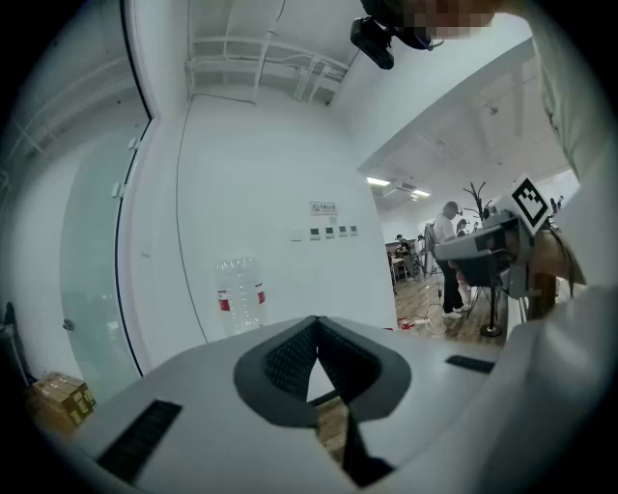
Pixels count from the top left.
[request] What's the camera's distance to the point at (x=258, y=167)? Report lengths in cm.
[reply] 106.0
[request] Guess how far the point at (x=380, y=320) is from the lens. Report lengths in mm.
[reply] 1254
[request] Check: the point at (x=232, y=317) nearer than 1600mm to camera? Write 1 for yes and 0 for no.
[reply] 1
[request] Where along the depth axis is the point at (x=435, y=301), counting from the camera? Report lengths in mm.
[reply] 2209
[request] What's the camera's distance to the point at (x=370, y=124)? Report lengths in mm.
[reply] 1233
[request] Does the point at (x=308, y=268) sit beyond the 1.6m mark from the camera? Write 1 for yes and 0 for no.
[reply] 0
